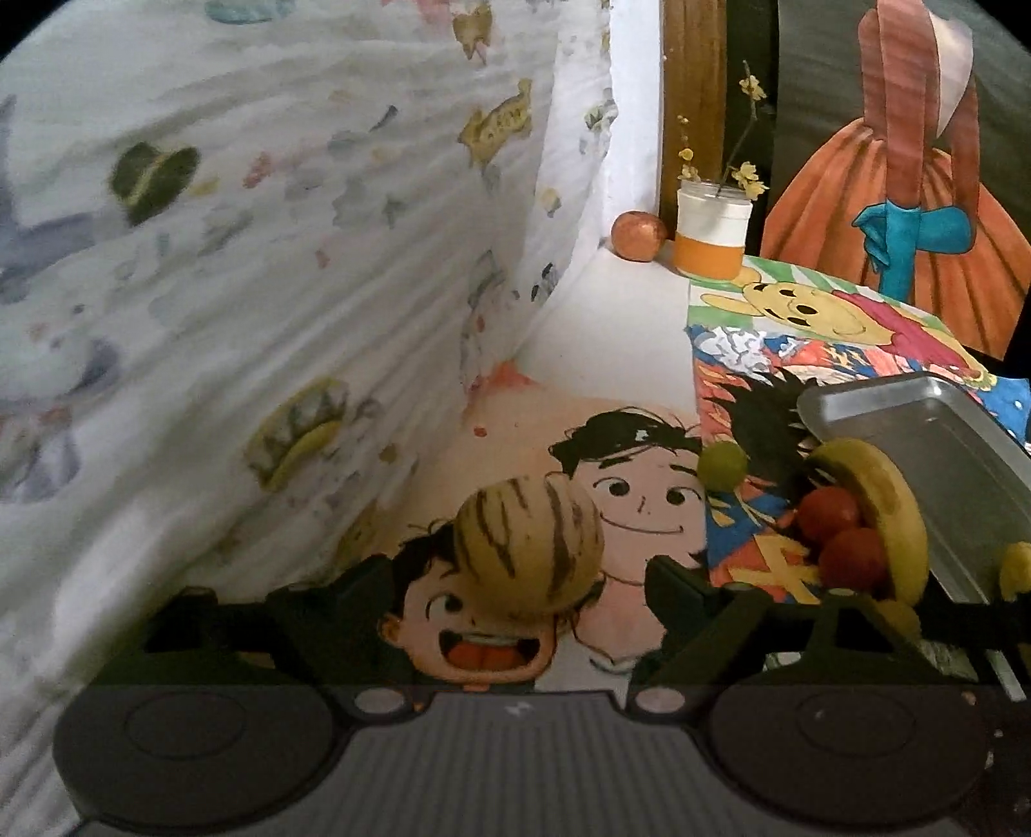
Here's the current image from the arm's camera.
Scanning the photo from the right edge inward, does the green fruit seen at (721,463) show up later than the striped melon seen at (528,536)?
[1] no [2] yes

1

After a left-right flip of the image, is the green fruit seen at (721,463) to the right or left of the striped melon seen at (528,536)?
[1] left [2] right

1

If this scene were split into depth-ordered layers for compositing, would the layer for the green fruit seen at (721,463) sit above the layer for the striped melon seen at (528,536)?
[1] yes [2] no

2

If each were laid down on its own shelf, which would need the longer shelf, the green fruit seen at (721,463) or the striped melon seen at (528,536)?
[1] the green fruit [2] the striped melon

2

